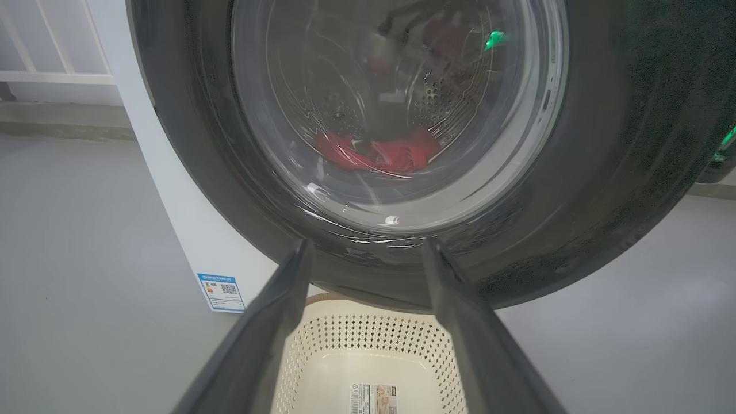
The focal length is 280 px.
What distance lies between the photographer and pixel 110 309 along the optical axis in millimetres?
589

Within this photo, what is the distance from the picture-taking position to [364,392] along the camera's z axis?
48.5cm

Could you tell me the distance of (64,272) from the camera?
0.65 m

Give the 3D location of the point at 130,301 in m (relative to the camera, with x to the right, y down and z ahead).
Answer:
(-0.530, 0.179, 0.609)

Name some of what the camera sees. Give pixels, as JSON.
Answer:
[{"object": "white railing", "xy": [52, 52]}]

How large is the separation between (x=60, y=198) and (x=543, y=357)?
1.43 metres

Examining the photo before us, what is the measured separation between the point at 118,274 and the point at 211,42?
0.67 m

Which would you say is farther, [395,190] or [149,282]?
[149,282]

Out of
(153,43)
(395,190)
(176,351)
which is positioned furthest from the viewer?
(176,351)

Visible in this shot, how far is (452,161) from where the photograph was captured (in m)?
0.37

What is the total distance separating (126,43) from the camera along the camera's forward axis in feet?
0.90

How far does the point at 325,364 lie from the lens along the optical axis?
0.52m

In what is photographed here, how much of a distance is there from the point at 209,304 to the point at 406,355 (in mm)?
405

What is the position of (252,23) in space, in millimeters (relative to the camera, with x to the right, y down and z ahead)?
(-116, -201, 276)

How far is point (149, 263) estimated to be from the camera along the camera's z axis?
0.69 metres

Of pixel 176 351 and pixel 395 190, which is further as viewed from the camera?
pixel 176 351

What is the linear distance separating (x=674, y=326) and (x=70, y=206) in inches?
67.83

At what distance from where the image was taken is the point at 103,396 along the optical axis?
0.46 m
